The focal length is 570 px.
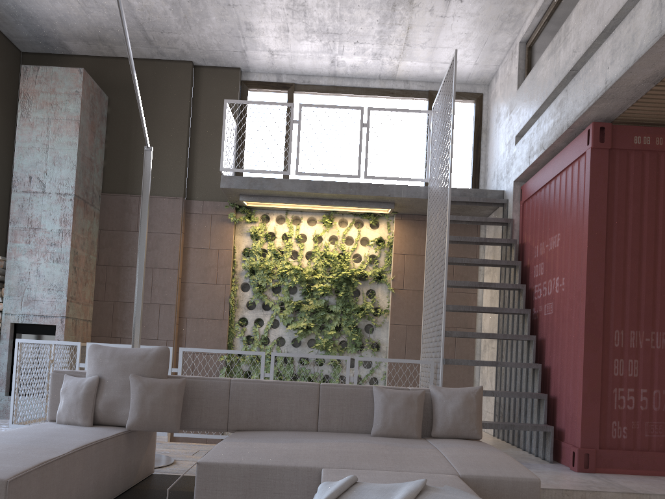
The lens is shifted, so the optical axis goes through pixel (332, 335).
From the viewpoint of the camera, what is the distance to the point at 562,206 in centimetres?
570

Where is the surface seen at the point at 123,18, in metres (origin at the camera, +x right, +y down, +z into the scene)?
(-1.40, -2.13, 3.83)

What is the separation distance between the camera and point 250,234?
8.31 m

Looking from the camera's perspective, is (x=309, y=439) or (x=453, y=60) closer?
(x=309, y=439)

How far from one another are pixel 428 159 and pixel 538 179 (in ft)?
4.97

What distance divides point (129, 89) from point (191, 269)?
8.92 feet

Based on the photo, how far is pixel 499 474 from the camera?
2.81 metres

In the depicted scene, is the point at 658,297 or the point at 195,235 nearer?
the point at 658,297

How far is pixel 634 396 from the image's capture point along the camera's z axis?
5.01 m

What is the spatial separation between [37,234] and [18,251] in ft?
1.04

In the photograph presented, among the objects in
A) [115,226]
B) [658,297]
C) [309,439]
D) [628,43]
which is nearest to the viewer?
[309,439]

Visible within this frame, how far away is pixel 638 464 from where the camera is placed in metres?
4.96

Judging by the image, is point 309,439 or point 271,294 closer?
point 309,439

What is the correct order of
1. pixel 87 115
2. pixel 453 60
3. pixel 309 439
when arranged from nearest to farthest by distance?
pixel 309 439 < pixel 453 60 < pixel 87 115

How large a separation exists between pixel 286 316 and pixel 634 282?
4555mm

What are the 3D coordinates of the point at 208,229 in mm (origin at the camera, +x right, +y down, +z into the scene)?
(-1774, -1523, 8164)

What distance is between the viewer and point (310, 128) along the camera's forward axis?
8.39m

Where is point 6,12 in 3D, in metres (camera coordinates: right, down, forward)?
(-4.12, -4.08, 7.19)

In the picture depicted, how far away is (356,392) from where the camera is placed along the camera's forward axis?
12.9 ft

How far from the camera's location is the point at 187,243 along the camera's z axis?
26.8ft

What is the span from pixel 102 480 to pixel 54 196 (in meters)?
5.26

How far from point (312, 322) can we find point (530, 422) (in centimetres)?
344

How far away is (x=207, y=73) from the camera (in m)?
8.27
